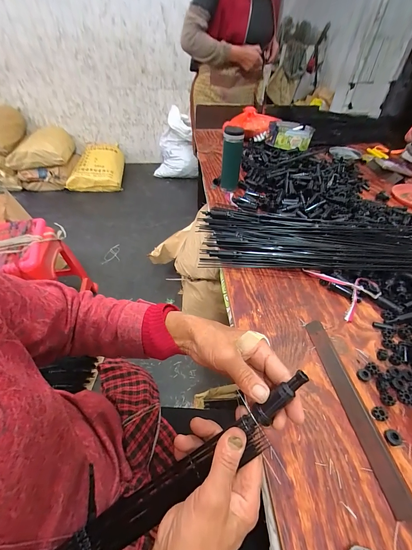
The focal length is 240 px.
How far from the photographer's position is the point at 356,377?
0.402 meters

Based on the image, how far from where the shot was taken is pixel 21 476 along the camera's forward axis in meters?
0.179

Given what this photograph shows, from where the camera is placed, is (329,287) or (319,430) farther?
(329,287)

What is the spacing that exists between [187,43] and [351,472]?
1.792 meters

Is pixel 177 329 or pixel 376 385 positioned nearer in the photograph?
pixel 177 329

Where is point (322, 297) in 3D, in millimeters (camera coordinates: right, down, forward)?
(250, 48, 524)

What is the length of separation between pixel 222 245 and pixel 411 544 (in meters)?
0.540

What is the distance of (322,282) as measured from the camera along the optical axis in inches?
21.48

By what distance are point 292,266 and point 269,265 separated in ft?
0.174

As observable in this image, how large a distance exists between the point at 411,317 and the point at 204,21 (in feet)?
5.206

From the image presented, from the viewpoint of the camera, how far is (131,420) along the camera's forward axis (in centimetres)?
44.1

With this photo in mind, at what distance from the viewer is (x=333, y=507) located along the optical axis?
0.963 feet

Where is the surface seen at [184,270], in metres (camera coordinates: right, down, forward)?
(-0.106, -0.020, 1.196)

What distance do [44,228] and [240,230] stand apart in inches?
39.54

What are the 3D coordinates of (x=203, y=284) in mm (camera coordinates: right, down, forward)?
(-11, 42, 1091)

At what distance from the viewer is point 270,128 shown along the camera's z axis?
3.545 feet

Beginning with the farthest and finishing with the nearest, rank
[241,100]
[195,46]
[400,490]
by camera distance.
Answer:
[241,100] → [195,46] → [400,490]

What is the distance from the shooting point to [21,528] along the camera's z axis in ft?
0.608

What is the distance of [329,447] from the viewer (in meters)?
0.334

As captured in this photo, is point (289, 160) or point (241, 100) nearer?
point (289, 160)

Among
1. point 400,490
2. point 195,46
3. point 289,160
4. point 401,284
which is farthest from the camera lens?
point 195,46

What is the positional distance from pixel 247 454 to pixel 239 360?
0.090m

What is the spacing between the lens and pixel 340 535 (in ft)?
0.910
